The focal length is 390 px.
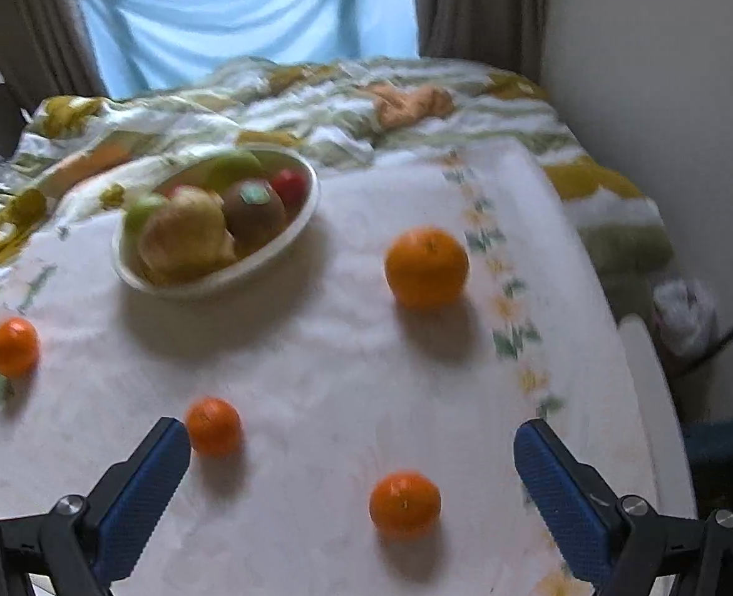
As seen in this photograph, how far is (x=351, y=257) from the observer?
30.8cm

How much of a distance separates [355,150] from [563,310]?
0.554 metres

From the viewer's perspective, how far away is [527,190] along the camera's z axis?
343mm

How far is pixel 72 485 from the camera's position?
193 millimetres

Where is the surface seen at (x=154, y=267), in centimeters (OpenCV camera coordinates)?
(-15.9, -2.4, 25.8)

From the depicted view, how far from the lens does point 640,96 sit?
62.9 centimetres

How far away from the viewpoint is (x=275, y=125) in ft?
2.813

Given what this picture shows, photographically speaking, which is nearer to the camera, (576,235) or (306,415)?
(306,415)

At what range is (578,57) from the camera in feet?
2.733

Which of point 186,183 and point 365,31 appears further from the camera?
point 365,31

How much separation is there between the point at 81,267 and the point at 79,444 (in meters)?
0.210

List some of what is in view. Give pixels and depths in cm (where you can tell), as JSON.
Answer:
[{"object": "wall", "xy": [694, 74]}, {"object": "cream bowl", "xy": [253, 259], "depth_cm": 26.6}]

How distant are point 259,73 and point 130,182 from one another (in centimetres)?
59.4

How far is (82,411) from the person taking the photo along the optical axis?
0.231 m

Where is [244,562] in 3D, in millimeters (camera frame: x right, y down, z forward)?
(-67, 148, 171)

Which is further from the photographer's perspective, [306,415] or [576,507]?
[306,415]

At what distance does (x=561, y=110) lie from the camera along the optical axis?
3.374 ft

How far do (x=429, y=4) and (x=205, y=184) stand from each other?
1203 mm
